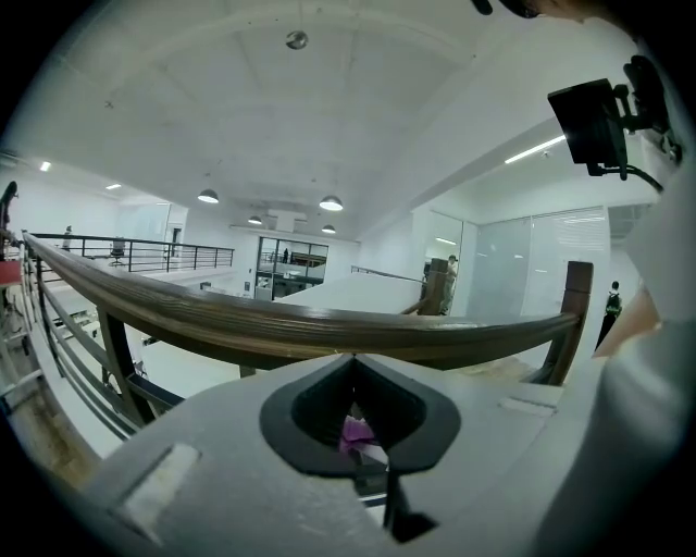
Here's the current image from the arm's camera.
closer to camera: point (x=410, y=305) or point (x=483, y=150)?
The nearer one is point (x=483, y=150).
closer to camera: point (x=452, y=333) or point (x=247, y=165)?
The nearer one is point (x=452, y=333).
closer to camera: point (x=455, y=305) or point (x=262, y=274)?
The nearer one is point (x=455, y=305).
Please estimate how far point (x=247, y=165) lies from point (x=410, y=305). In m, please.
Best guess: 5.15 meters.
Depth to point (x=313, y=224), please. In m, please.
6.70 meters or so.
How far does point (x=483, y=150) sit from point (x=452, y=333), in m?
That's roughly 1.64 meters.
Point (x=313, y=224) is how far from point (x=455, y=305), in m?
Just about 5.88 meters.
